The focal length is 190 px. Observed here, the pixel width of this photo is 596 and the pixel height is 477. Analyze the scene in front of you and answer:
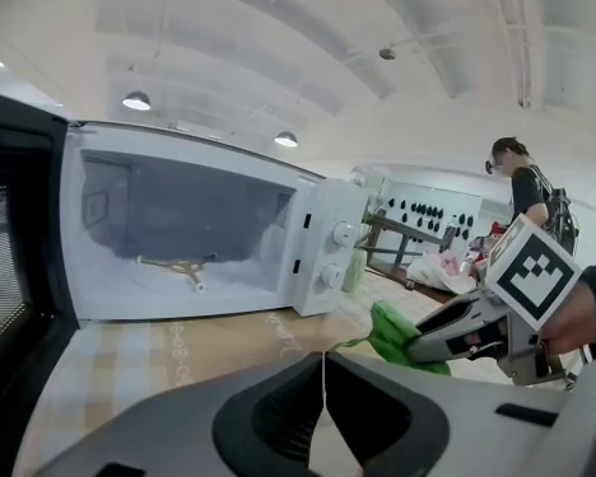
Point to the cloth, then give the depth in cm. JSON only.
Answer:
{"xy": [390, 331], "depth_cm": 18.0}

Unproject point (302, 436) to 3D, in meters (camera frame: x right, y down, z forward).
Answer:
(-0.001, 0.099, 0.068)

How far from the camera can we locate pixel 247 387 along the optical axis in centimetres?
6.2

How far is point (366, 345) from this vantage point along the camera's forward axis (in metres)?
0.283

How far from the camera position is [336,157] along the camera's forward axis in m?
4.474

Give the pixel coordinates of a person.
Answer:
[520, 192]

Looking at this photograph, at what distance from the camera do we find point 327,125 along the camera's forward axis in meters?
4.695

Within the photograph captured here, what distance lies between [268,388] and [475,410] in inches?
2.91

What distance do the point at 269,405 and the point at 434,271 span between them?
0.930 metres

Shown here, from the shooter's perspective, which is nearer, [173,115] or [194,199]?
[194,199]

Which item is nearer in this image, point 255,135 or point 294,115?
point 294,115

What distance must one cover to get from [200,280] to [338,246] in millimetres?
243

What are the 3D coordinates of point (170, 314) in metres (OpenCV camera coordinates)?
(-0.184, 0.103, 0.237)

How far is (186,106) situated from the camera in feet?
14.227

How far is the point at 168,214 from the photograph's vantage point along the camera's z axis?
400 millimetres

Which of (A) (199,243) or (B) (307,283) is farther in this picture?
(A) (199,243)

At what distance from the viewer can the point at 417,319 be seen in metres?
0.407

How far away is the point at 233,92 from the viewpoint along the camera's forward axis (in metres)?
4.080

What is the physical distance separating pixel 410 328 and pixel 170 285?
0.349 meters

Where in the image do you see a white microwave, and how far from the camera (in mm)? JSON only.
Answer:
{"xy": [196, 238], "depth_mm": 422}
